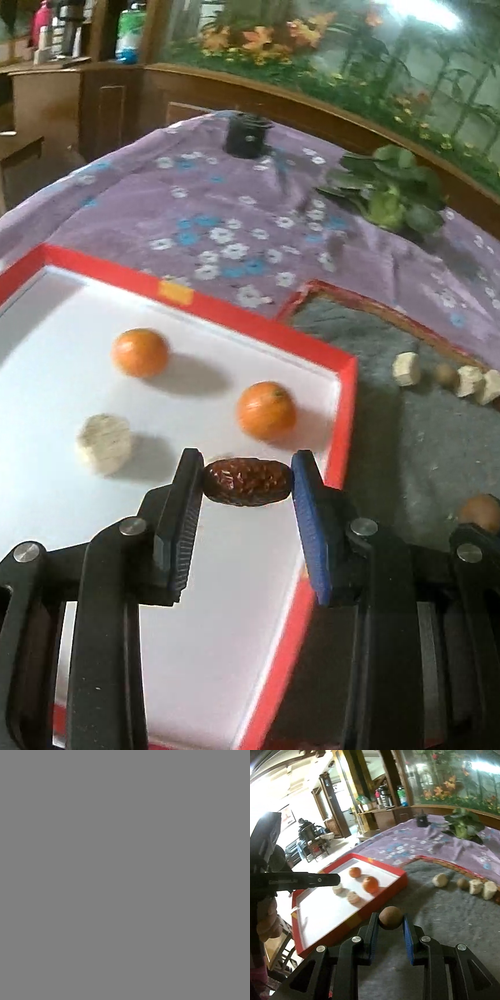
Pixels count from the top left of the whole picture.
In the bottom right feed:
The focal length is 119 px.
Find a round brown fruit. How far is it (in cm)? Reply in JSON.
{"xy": [390, 920], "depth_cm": 10.6}
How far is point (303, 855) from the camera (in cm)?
286.2
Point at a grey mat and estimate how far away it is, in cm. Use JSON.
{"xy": [454, 923], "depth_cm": 16.4}
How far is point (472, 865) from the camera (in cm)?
24.3
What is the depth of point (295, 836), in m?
3.17
